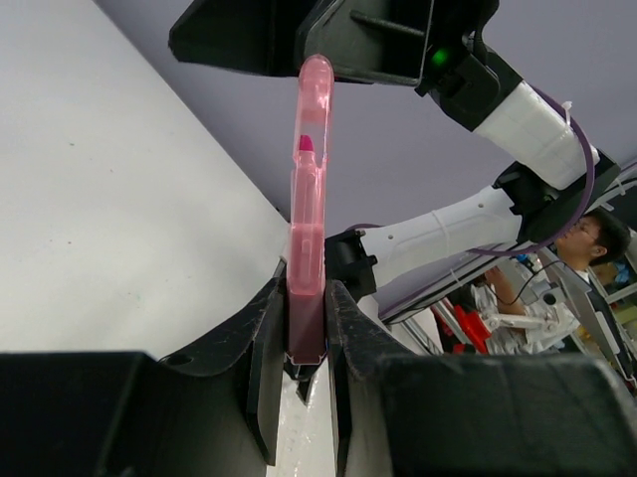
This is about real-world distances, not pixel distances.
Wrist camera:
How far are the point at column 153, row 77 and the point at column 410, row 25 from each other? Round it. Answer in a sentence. Measured point to point, the point at column 153, row 77 and the point at column 410, row 25 are 0.59 metres apart.
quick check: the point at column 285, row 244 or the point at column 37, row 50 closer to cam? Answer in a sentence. Weighing the point at column 285, row 244 against the point at column 37, row 50 for camera distance, the nearer is the point at column 37, row 50.
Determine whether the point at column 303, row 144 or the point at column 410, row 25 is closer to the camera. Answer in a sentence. From the camera's viewpoint, the closer of the point at column 303, row 144 and the point at column 410, row 25 is the point at column 303, row 144.
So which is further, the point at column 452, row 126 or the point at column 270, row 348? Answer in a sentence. Between the point at column 452, row 126 and the point at column 270, row 348, the object deeper in the scene is the point at column 452, row 126.
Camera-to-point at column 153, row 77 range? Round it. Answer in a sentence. From the lens, the point at column 153, row 77 is about 0.65 metres away.
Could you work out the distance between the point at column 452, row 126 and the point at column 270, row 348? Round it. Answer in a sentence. The point at column 452, row 126 and the point at column 270, row 348 sit about 0.72 metres from each other.
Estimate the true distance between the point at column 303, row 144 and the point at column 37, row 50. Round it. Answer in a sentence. The distance of the point at column 303, row 144 from the point at column 37, row 50 is about 0.49 metres.
